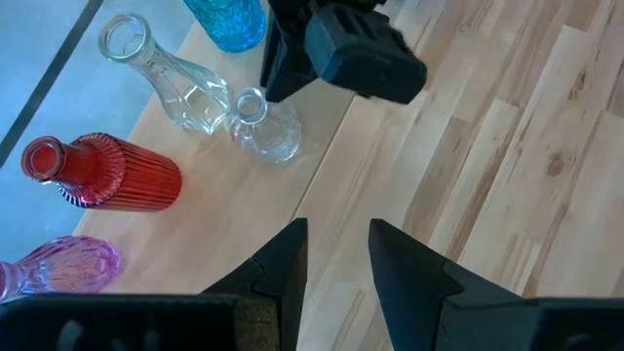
Q: To line up with the blue vase @ (230, 19), does the gripper go right or left?
A: left
Q: The direction from the red vase @ (111, 175) to the pink vase @ (72, 264) in the image: down or up?
A: down
Q: Would a person carrying the blue vase @ (230, 19) over to the pink vase @ (72, 264) have to move it toward the right or the left side of the photo?
A: left
Q: Express, in the camera's frame, the shift needed to bring the red vase @ (111, 175) to the location of the blue vase @ (230, 19): left/right, up/down, forward/back.
A: right 0.073 meters, up 0.144 meters, forward 0.056 meters
